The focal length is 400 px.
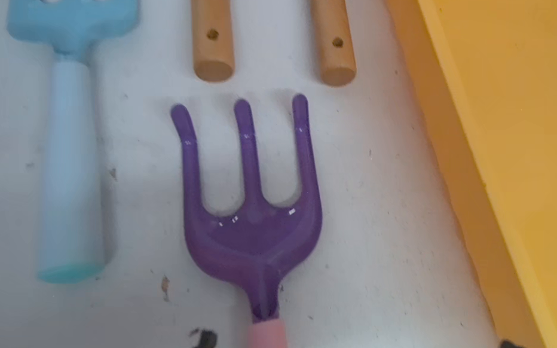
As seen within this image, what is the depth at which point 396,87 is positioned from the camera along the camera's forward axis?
0.817ft

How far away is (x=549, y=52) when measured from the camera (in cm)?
25.8

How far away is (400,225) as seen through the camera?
224 millimetres

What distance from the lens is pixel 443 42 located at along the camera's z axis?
0.588 ft

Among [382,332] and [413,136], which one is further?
[413,136]

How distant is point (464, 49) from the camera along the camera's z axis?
25.7 centimetres

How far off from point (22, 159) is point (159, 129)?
0.213 feet

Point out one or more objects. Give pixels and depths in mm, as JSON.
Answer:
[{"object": "purple hand rake", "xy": [253, 237], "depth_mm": 212}]

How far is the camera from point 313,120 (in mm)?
241

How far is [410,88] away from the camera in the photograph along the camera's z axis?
0.817 feet

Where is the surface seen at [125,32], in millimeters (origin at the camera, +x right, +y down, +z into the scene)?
(-87, -79, 252)

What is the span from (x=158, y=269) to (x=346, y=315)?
0.097m

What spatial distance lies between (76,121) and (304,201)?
119mm

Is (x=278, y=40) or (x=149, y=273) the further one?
(x=278, y=40)

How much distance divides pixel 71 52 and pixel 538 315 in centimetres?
25.7

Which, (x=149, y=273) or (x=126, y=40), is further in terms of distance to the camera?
(x=126, y=40)

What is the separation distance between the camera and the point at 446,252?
0.220 meters

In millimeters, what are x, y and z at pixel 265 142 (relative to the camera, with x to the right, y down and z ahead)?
(-6, -18, 236)
